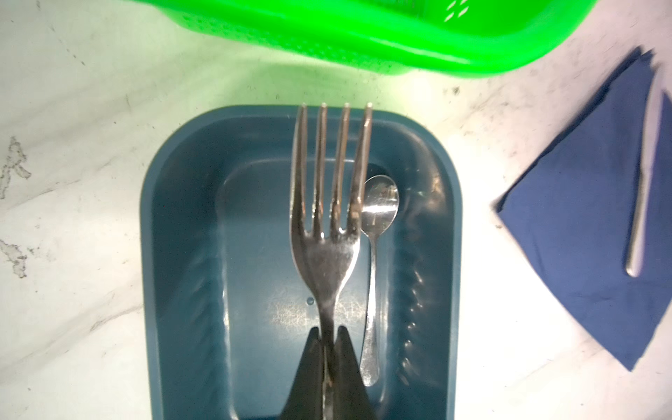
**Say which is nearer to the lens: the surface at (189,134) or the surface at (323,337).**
The surface at (323,337).

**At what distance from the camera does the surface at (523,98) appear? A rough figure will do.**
~20 centimetres.

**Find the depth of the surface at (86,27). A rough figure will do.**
~16 centimetres.

